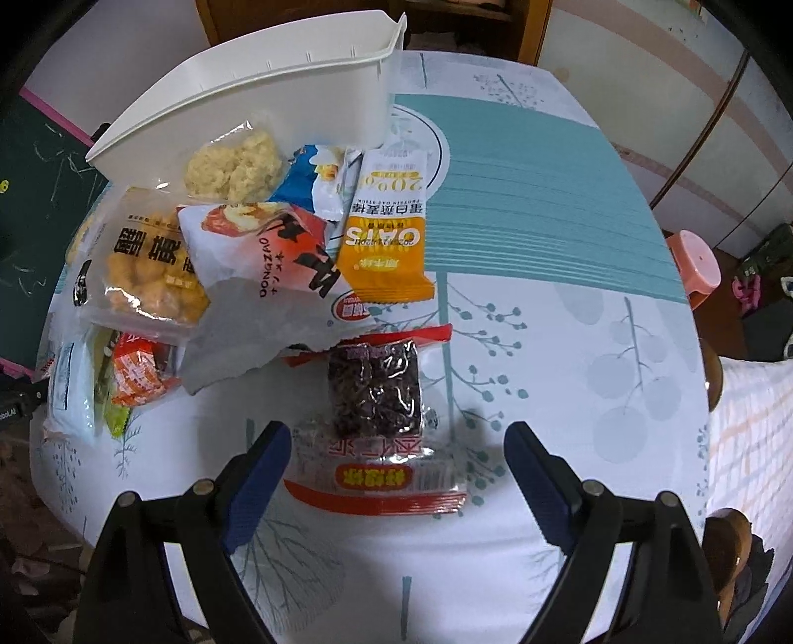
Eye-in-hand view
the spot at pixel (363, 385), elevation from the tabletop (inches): 0.7
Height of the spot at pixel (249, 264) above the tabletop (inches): 2.5
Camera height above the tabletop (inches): 5.6
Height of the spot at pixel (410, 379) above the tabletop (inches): 0.7
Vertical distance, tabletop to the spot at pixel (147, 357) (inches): 1.0
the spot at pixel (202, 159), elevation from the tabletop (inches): 2.1
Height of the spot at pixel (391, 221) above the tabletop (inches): 0.8
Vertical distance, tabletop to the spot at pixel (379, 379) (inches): 0.7
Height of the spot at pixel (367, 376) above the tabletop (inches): 0.7
